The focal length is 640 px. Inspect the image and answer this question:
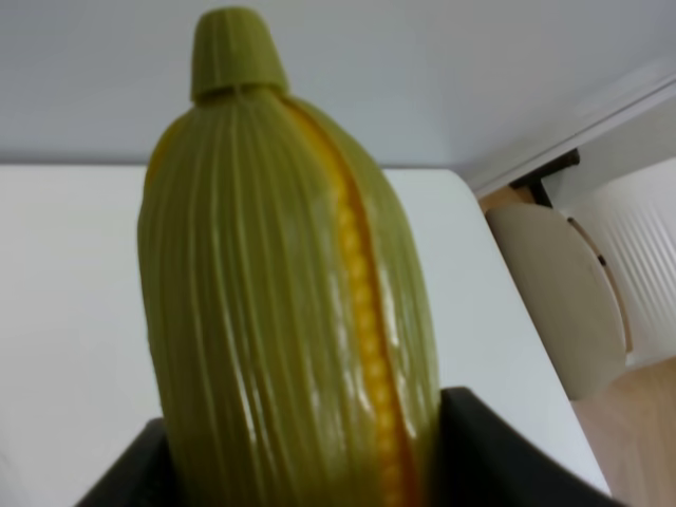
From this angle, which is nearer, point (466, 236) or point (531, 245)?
point (466, 236)

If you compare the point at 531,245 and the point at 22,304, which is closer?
the point at 22,304

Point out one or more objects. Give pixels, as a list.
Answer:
- corn (285, 296)

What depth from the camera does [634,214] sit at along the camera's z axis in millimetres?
1583

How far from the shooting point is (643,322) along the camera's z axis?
158.3cm

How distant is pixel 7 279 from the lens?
25.9 cm

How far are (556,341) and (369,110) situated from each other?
98.1 cm

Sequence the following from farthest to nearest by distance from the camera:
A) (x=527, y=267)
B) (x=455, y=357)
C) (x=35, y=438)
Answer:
1. (x=527, y=267)
2. (x=455, y=357)
3. (x=35, y=438)

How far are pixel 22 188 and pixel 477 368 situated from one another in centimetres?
28.3

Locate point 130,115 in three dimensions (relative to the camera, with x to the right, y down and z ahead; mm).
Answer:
(-102, -68, 309)

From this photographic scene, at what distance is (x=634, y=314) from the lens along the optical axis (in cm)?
159.0

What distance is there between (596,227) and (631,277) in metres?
0.146

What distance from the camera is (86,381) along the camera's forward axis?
0.854 feet

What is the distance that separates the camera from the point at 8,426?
0.239 m

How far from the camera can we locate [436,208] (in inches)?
18.41

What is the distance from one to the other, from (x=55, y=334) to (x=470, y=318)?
0.267 meters

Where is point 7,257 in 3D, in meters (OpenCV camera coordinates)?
(-0.136, 0.000, 0.263)

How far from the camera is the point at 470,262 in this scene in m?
0.464
